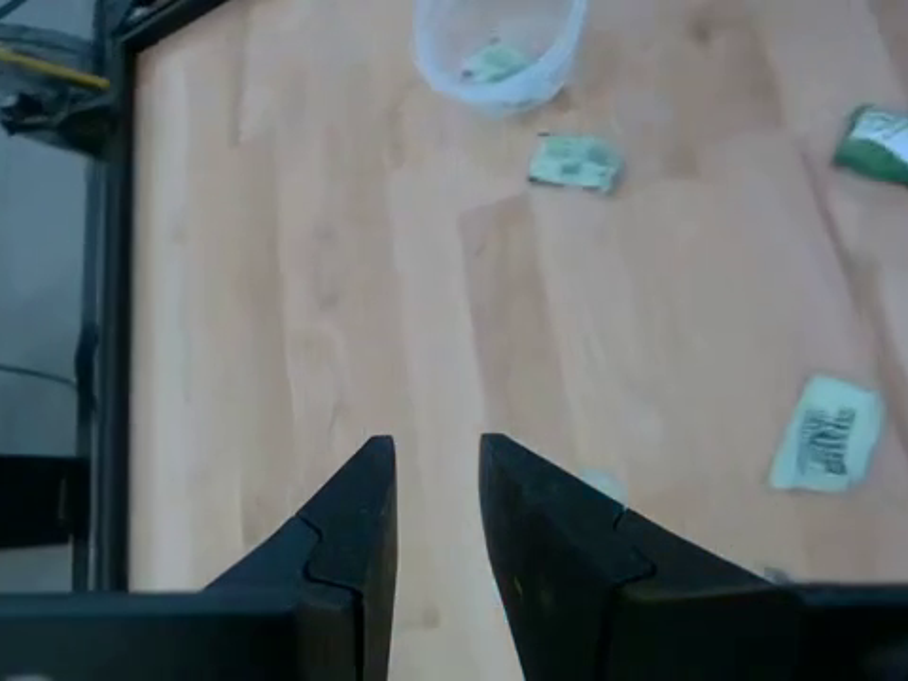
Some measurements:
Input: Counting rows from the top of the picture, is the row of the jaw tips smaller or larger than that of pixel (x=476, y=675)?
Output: smaller
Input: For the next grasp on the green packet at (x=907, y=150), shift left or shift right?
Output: right
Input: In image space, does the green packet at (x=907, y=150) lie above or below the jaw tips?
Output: above
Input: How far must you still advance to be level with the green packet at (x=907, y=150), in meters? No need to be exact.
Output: 0.21 m
